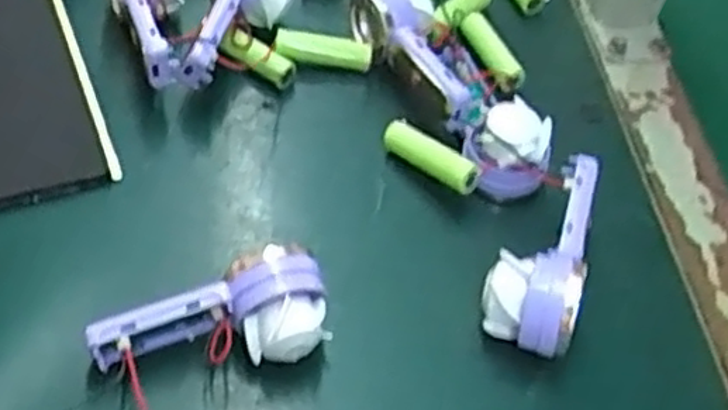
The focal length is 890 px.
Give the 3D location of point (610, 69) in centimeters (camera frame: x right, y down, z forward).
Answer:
(13.4, -7.4, 49.4)

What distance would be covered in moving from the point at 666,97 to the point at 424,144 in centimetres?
15.0

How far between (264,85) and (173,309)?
0.510ft

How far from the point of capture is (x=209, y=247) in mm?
394

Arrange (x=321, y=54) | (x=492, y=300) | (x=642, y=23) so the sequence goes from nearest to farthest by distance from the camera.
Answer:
(x=492, y=300)
(x=321, y=54)
(x=642, y=23)

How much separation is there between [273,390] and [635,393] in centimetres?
14.6

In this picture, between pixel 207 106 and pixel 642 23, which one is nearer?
pixel 207 106

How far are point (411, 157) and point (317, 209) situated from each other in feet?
0.168

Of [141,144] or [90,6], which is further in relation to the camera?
[90,6]

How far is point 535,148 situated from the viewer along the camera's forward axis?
403 millimetres

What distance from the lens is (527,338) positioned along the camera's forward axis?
358 mm

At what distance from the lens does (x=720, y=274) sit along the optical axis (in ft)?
1.373

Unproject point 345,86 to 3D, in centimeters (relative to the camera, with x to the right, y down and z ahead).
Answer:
(-1.0, -6.1, 46.1)

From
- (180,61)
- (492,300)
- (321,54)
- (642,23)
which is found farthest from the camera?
(642,23)

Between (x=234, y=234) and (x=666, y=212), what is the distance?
20.5cm

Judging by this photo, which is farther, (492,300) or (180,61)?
(180,61)

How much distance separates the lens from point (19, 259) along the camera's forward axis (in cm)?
37.4

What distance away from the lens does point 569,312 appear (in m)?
0.351

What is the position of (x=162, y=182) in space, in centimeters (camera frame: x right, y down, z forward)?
(-9.4, -1.1, 41.2)

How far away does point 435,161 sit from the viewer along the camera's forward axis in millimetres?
412

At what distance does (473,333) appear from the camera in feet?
1.236

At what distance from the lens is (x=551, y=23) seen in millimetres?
510

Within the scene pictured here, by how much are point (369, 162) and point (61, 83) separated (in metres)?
0.229
